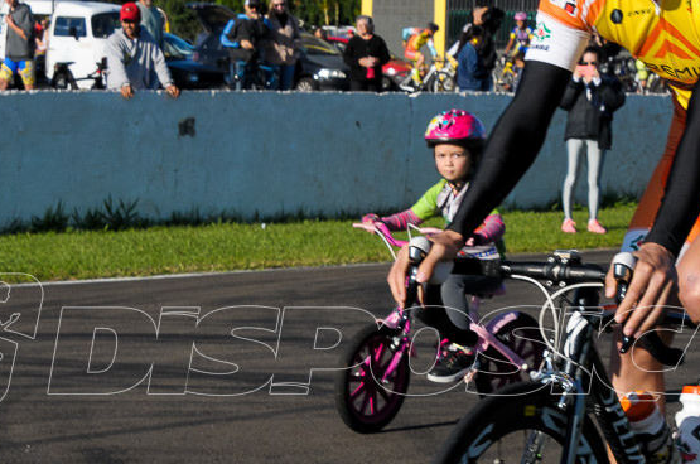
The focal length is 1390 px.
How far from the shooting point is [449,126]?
24.0 feet

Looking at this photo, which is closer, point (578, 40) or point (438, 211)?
point (578, 40)

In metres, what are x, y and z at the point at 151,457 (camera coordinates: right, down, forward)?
(-0.87, 0.99, 6.06)

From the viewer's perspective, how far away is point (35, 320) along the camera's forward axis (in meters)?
9.12

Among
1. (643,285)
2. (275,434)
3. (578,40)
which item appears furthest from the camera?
(275,434)

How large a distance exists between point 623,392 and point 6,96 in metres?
10.6

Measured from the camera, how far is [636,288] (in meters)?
2.96

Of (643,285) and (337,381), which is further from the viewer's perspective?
(337,381)

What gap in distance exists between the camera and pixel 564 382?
127 inches

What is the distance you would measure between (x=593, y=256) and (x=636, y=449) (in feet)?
32.4

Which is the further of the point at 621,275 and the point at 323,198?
the point at 323,198

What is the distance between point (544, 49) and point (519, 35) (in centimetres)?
2133

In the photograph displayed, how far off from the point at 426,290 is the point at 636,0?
1051 millimetres

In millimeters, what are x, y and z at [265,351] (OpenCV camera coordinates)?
(-524, 739, 8587)

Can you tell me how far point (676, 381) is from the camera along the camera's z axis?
7.96 metres

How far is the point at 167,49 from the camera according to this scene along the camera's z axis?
28.0 meters

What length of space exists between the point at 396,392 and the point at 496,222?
104cm

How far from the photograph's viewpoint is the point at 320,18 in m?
77.1

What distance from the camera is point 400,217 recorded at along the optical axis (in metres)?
7.24

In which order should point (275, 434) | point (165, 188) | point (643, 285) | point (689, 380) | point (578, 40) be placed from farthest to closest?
1. point (165, 188)
2. point (689, 380)
3. point (275, 434)
4. point (578, 40)
5. point (643, 285)

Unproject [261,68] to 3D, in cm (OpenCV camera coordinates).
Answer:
(-126, -234, 2006)

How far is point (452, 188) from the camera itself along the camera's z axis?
24.6 ft

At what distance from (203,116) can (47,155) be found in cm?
178
